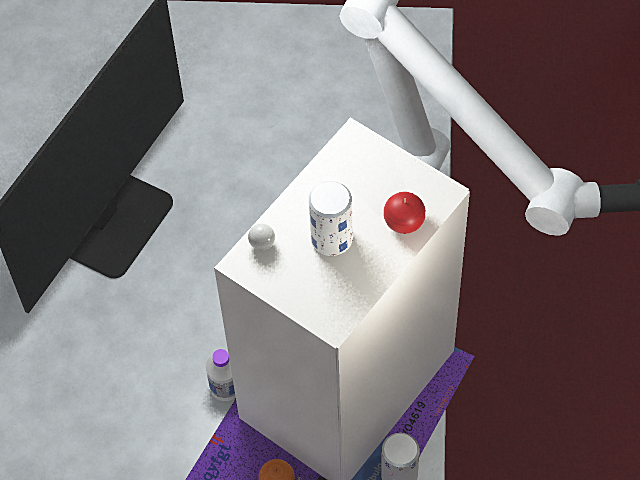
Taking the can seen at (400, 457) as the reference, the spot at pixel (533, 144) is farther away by 5.1 ft.
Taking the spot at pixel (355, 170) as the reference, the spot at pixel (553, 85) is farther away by 6.2 ft.
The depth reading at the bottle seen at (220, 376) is 9.6 ft.
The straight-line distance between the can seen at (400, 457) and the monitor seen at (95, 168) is 2.6 ft.
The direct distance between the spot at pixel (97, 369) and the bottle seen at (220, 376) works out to 0.9 ft.
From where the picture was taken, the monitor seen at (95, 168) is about 9.9 ft away.
